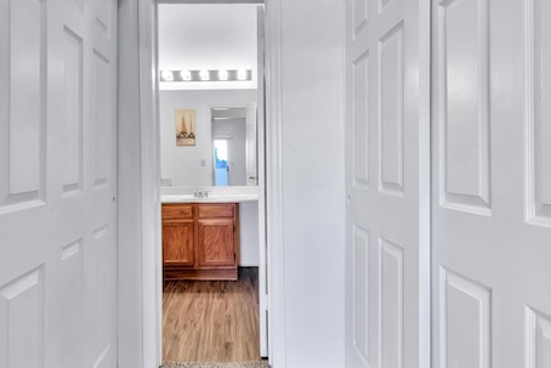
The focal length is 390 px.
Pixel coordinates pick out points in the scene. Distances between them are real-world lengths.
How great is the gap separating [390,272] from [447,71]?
696mm

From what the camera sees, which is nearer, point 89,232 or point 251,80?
point 89,232

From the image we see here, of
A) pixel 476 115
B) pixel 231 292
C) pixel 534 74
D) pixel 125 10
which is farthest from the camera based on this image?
pixel 231 292

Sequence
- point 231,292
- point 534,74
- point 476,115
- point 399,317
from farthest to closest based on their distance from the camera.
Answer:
point 231,292, point 399,317, point 476,115, point 534,74

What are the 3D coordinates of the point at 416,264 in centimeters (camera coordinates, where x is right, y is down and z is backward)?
(41, 24, -120)

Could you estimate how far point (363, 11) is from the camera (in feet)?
5.35

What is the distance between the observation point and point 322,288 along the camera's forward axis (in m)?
1.93

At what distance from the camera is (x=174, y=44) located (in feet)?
10.7

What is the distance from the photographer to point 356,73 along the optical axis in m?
1.74

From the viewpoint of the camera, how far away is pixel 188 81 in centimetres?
377

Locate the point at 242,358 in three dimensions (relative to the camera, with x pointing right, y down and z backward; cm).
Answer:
(-19, 95, -212)

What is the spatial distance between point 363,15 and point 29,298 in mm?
1570

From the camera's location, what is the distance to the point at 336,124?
190 cm

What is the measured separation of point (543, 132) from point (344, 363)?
153 cm

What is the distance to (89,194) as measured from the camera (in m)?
1.40

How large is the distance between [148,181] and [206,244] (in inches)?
71.3

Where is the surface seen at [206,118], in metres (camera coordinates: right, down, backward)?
(-0.70, -0.66, -3.79)

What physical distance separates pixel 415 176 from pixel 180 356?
1644mm

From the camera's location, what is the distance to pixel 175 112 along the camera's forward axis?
3.76 metres

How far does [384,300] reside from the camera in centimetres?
148

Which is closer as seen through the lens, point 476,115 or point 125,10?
point 476,115

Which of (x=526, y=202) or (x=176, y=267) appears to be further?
(x=176, y=267)

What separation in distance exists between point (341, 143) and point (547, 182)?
3.82ft
